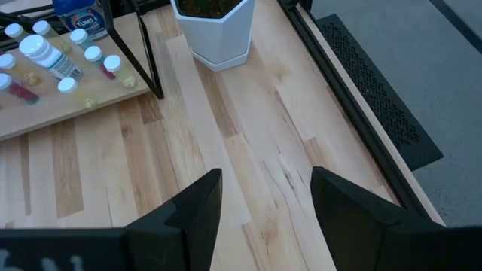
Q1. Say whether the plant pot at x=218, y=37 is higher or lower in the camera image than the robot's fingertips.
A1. In the camera image, the plant pot at x=218, y=37 appears higher than the robot's fingertips.

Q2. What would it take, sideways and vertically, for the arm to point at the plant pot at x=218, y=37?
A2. Shift it 5.3 centimetres to the left and 6.9 centimetres up.

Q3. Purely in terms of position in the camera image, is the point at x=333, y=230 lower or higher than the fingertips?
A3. The point at x=333, y=230 is lower in the camera image.

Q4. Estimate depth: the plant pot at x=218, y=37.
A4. 39.9 centimetres.

